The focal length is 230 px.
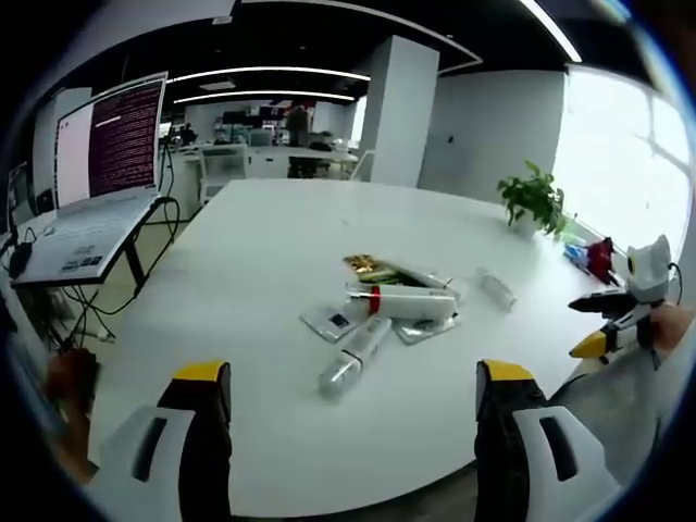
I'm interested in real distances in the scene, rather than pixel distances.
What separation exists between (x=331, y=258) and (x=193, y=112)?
22.266 ft

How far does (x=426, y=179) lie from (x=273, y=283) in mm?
3841

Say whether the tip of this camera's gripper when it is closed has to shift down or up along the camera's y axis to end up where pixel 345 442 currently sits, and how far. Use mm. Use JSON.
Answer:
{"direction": "down", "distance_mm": 122}

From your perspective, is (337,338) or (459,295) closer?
(337,338)

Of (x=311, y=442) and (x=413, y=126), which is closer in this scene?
(x=311, y=442)

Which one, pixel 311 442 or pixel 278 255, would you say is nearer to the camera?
pixel 311 442

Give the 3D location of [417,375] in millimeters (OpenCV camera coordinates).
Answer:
(78, 139, 247)

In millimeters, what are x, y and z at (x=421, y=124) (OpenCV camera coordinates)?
(919, -1829, 2612)

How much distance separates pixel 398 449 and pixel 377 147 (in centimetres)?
299.7

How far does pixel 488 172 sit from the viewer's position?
97.69 inches

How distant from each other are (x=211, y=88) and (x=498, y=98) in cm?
610.8

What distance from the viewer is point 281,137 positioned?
4.084 m

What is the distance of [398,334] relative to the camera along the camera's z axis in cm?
30.4

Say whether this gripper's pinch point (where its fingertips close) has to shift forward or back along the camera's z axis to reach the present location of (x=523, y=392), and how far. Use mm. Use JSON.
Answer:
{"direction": "back", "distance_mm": 60}

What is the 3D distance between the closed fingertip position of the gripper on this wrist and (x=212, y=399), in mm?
80

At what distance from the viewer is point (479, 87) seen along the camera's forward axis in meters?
2.233

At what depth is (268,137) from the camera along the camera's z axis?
11.600 feet

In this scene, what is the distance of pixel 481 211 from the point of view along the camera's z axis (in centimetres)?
110.9

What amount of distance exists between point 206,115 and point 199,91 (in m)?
0.765

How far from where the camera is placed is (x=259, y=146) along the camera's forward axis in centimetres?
353.1

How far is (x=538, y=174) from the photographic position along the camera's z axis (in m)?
0.800

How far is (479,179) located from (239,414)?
3322mm

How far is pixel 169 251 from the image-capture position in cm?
39.1

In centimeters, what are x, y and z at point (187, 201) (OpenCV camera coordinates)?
(-181.7, -64.8, 199.7)

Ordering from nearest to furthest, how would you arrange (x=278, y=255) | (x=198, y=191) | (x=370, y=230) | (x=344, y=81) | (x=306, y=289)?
(x=306, y=289) < (x=278, y=255) < (x=370, y=230) < (x=198, y=191) < (x=344, y=81)

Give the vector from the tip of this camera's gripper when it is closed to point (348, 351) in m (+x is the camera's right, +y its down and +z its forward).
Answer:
(-0.002, 0.049, 0.113)

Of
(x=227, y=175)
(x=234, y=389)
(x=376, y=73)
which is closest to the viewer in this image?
(x=234, y=389)
